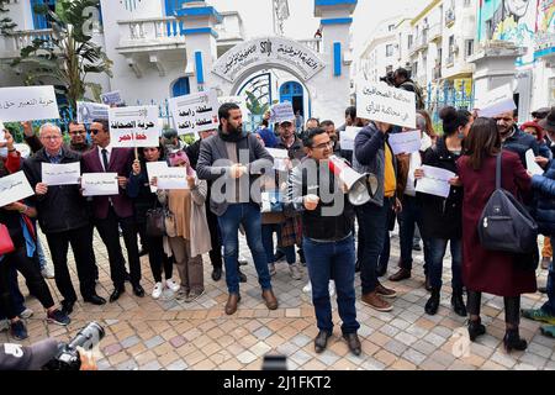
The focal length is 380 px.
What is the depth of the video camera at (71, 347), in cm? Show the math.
Edge pixels: (97, 321), (60, 370)
Actual size parallel to the image plane ≈ 32.8 cm
Size in the image = √((97 - 60)² + (370 - 321)²) = 61 px
Depth = focal length × actual size / size in the image = 380 × 32.8 / 61 = 204.3 cm
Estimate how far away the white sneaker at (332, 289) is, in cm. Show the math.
Edge pixels: (331, 279), (332, 296)
Actual size parallel to the image plane ≈ 20.1 cm
Size in the image = √((332 - 331)² + (296 - 279)²) = 17 px
Depth = focal length × actual size / size in the image = 380 × 20.1 / 17 = 449.3 cm
